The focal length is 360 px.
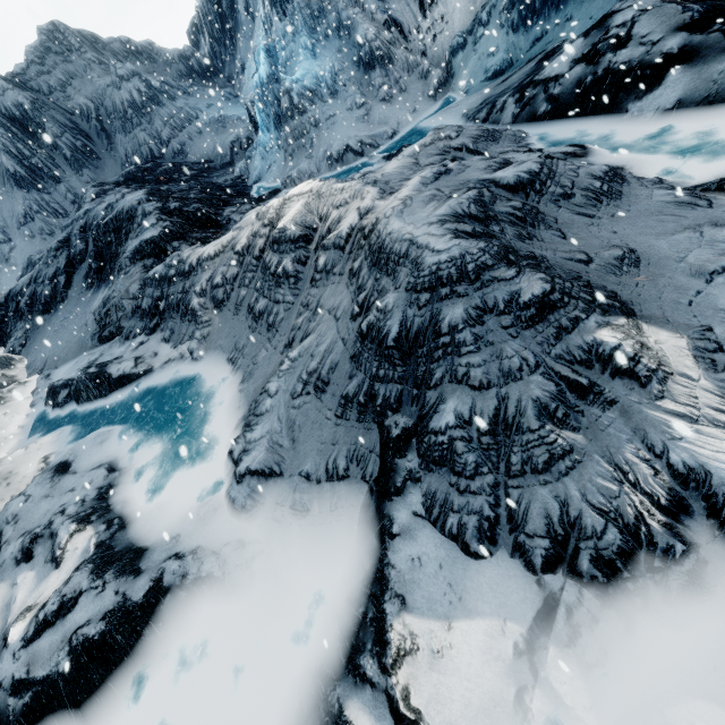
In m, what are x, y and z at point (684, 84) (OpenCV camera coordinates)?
(5.65, -4.87, 6.35)

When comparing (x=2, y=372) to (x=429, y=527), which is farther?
(x=2, y=372)

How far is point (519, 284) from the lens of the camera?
3.54 m

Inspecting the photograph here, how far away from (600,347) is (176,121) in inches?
1213

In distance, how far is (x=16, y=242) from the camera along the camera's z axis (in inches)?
970

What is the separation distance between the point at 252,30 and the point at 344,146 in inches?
1010

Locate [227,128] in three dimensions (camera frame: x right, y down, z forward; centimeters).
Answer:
(-920, -1589, 2462)

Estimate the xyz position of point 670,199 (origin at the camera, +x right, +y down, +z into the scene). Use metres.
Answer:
(3.95, -2.09, 4.65)

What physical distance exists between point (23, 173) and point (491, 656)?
34827mm

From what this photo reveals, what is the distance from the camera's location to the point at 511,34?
39.4ft

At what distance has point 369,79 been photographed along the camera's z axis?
13984 millimetres

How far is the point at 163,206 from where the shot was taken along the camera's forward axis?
1210cm

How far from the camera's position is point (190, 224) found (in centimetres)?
1185

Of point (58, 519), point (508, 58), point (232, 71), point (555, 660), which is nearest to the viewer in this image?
point (555, 660)

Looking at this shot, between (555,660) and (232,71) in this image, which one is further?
(232,71)

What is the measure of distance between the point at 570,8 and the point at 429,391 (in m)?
14.1

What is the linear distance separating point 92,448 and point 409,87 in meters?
15.8

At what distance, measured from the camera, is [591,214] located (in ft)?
15.2

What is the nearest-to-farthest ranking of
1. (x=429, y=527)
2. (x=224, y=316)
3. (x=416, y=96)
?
(x=429, y=527), (x=224, y=316), (x=416, y=96)

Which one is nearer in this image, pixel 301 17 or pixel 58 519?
pixel 58 519

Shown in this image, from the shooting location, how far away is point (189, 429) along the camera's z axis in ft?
21.9

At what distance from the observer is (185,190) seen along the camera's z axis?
52.1 ft

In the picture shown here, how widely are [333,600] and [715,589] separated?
3003 mm
